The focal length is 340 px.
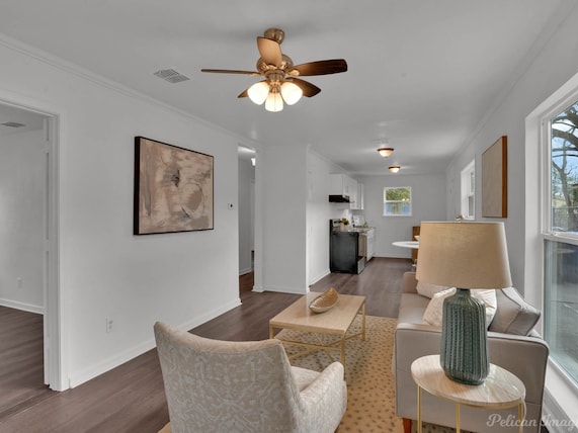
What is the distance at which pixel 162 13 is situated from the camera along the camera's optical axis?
6.33 feet

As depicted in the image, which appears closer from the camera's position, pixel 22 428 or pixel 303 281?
pixel 22 428

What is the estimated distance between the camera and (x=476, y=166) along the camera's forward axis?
471 centimetres

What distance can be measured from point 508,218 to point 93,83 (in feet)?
12.5

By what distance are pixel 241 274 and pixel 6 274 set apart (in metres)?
3.96

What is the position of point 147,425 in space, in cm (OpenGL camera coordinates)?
(-91, -134, -213)

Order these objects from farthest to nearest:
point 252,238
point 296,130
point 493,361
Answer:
point 252,238 > point 296,130 > point 493,361

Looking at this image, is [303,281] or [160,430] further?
[303,281]

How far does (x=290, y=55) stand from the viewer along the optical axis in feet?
8.03

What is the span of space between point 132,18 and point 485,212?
13.1 feet

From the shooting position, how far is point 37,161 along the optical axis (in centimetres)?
444

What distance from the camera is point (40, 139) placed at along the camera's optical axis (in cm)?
443

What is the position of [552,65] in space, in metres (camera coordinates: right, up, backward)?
(1.65, 0.95, -2.19)

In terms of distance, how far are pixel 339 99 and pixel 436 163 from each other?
5.34 meters

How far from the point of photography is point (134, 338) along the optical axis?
3148 millimetres

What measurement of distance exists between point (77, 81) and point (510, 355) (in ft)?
11.4

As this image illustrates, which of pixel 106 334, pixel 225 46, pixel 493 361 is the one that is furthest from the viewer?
pixel 106 334

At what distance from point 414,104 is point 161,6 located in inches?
106

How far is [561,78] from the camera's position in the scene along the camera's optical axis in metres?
2.06

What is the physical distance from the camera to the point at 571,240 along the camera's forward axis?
2175 millimetres

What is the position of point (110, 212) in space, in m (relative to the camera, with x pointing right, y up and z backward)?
(-1.57, 0.03, -2.90)

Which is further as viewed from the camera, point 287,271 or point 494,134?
point 287,271

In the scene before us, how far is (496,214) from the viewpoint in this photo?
348 cm
